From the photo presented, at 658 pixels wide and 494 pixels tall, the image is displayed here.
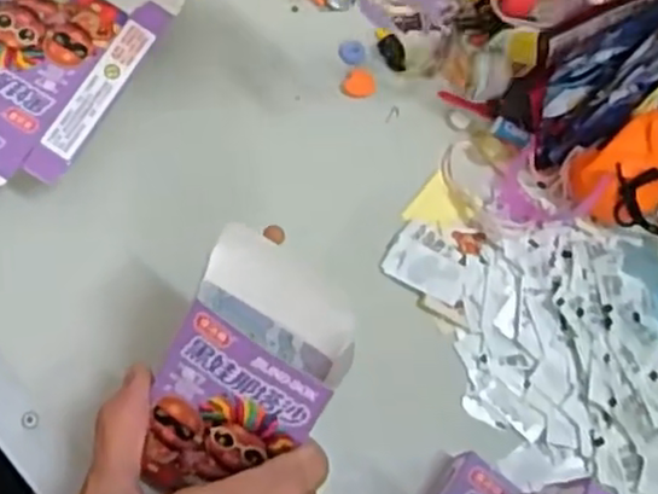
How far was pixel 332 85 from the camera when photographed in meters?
0.481

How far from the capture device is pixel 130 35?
1.368 feet

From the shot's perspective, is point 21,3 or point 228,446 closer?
point 228,446

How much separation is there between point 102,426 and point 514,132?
0.926 feet

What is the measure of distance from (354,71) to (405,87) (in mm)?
32

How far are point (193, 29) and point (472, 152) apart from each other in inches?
6.97

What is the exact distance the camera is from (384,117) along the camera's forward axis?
0.480 m

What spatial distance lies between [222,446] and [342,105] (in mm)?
216

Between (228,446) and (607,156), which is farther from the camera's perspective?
(607,156)

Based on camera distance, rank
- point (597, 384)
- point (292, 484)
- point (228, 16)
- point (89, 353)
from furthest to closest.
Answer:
1. point (228, 16)
2. point (597, 384)
3. point (89, 353)
4. point (292, 484)

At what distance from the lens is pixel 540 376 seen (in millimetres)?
437

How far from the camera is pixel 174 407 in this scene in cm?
34.8

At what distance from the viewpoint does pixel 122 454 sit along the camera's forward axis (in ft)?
1.091

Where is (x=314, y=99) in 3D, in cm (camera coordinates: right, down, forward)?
(-0.9, -8.6, 47.5)

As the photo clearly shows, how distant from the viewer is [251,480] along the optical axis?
0.316 m

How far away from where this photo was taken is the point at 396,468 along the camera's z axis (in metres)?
0.415

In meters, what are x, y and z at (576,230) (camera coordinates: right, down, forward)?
(0.130, -0.011, 0.470)

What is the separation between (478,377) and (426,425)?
0.119ft

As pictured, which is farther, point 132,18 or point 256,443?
point 132,18

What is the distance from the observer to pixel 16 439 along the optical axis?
36.9 cm

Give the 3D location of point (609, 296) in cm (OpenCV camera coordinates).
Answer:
(14.1, 2.4, 45.7)

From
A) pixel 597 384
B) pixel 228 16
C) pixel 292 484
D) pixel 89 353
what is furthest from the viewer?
pixel 228 16

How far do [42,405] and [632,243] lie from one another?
0.325m
